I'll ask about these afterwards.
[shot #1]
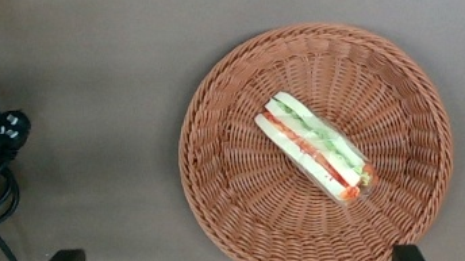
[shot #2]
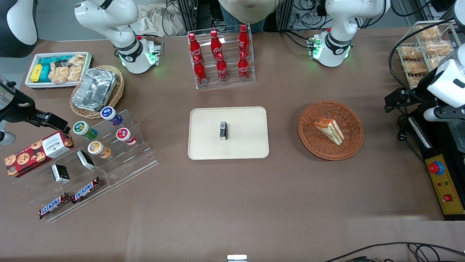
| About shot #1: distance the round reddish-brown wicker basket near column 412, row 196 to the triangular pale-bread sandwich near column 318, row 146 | 0.153 m. |
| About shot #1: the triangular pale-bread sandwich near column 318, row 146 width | 0.052 m. |
